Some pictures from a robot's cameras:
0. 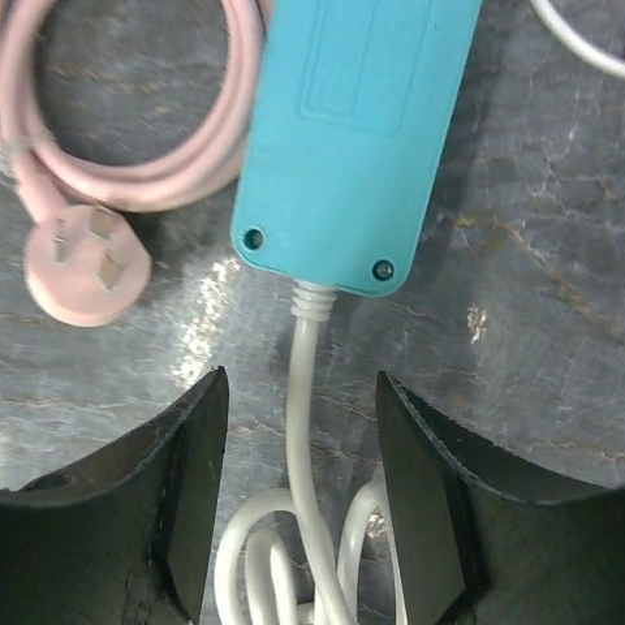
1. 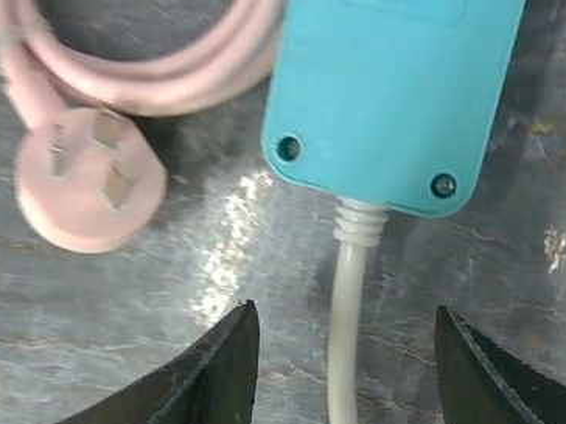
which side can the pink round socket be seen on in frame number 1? left
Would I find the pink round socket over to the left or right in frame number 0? left
